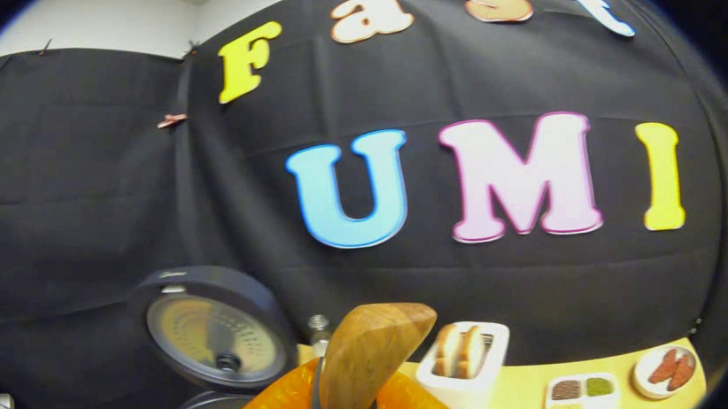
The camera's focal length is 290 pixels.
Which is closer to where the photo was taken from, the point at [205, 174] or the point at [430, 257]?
The point at [430, 257]
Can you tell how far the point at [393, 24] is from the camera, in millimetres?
About 651 millimetres
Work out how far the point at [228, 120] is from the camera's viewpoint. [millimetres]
About 855 millimetres
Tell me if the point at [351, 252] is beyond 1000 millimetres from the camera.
Nope
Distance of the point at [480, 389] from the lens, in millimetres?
About 297 millimetres
